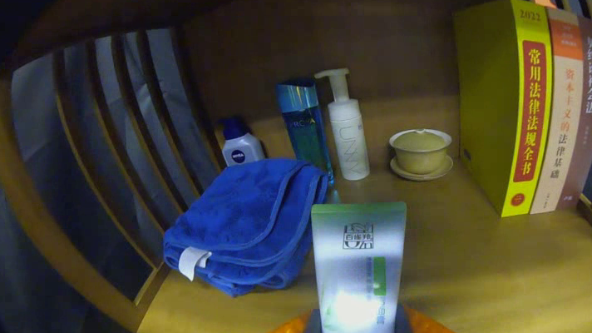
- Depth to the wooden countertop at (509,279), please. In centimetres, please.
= 16.5
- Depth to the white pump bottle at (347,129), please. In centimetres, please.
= 36.0
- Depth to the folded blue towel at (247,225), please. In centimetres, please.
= 25.5
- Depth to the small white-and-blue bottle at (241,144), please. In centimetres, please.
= 40.7
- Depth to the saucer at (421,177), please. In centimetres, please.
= 33.4
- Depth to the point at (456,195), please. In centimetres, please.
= 30.0
